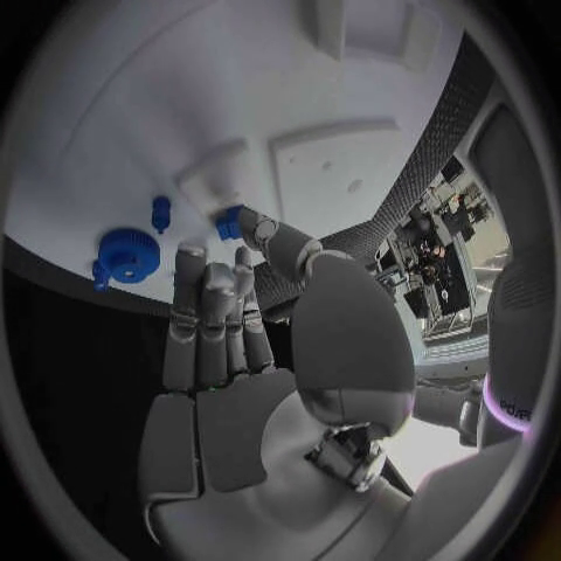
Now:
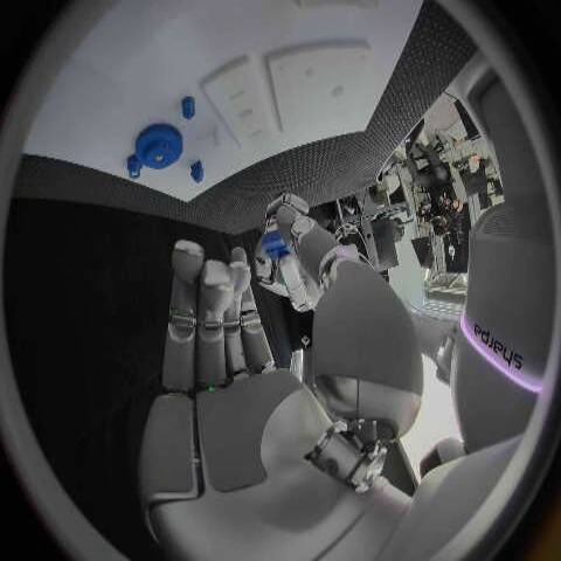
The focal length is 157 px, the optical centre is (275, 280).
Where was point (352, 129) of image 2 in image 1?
[359, 220]
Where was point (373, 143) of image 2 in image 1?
[376, 227]
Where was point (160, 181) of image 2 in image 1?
[139, 287]
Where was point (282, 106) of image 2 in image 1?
[286, 208]
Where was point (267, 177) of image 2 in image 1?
[263, 278]
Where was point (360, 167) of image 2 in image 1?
[360, 252]
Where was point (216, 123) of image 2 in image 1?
[202, 230]
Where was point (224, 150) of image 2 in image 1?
[214, 258]
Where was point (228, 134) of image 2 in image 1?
[218, 243]
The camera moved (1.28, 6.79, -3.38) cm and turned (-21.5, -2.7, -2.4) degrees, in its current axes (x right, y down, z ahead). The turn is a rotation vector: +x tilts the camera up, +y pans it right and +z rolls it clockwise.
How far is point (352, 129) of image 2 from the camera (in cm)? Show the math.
In image 1: (359, 220)
Lens distortion: too large to triangulate
Depth ≈ 20.7 cm
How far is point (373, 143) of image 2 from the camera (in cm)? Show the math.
In image 1: (376, 227)
Lens distortion: too large to triangulate
Depth ≈ 25.6 cm
